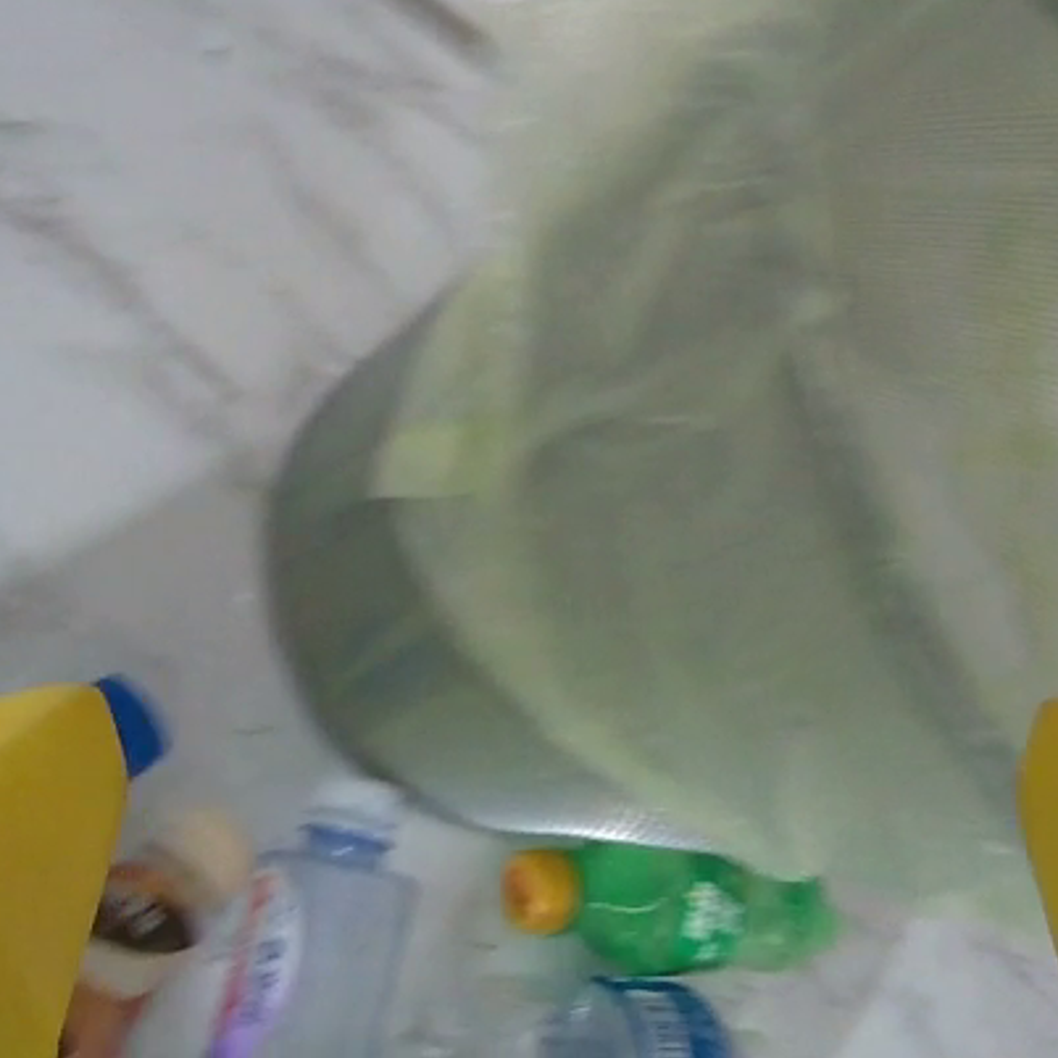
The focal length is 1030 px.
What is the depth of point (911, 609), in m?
0.17
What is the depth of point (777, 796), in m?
0.21
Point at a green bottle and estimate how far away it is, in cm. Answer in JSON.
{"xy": [659, 914], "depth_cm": 40.2}
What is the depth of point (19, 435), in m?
0.36
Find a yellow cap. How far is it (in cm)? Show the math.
Location: (543, 882)
Edge pixels: (540, 851), (540, 932)
Span in pixels = 932 - 851 = 81 px
Real span ≈ 3.0 cm
Distance = focal length · real span / span in pixels = 1030 · 3.0 / 81 = 38.1 cm
